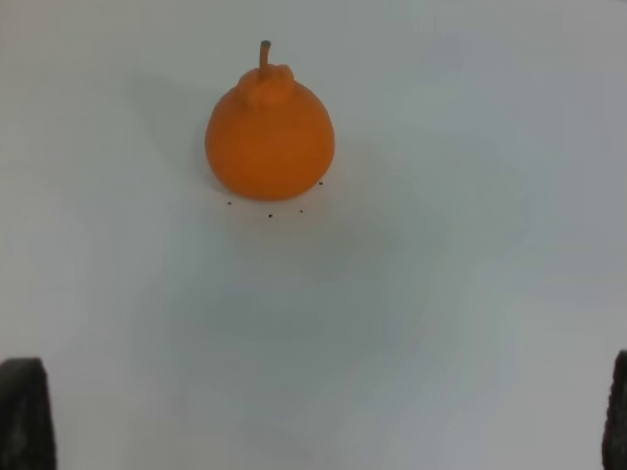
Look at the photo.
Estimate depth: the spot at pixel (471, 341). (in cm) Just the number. 44.3
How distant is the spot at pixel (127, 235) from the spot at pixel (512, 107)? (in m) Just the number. 0.301
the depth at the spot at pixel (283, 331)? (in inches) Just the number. 17.3
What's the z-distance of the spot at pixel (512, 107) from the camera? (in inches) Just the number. 22.8
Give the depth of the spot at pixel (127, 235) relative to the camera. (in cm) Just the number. 48.0
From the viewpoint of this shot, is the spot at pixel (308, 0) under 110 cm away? Yes.
